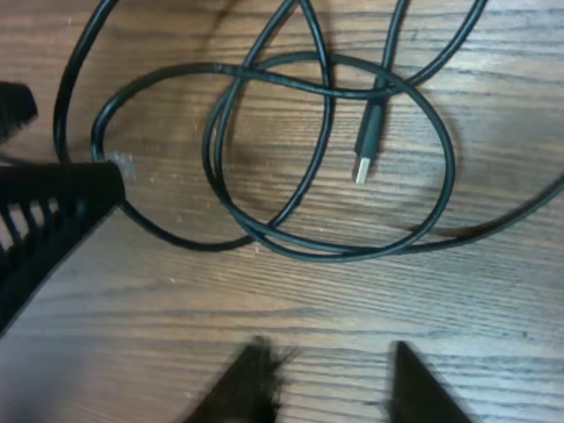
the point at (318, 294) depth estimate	246 millimetres
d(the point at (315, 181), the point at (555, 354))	143 millimetres
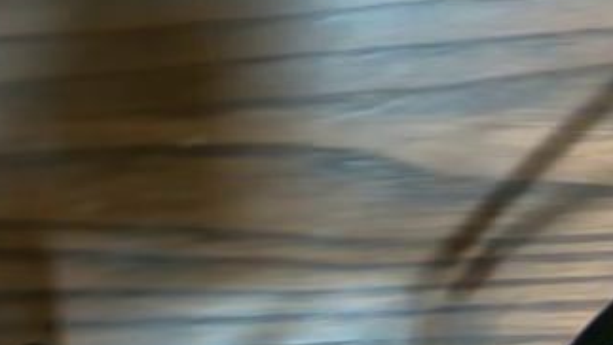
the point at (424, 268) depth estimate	110 millimetres
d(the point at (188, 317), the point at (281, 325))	16 millimetres
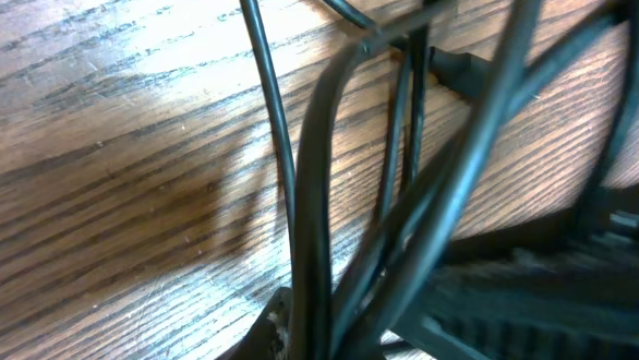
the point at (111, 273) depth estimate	99 millimetres
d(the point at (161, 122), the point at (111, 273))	45 millimetres
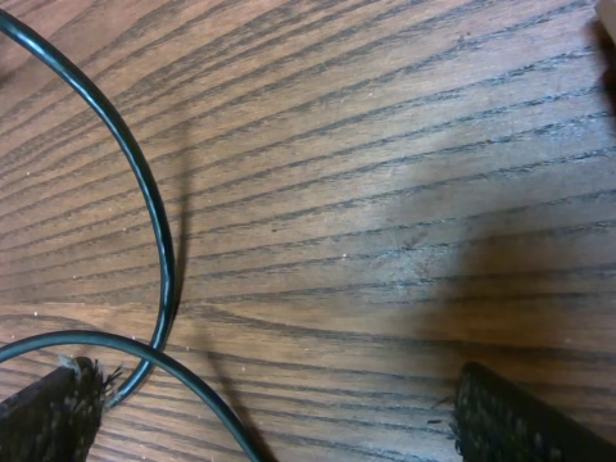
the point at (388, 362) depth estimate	110 millimetres
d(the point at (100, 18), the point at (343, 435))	165 millimetres
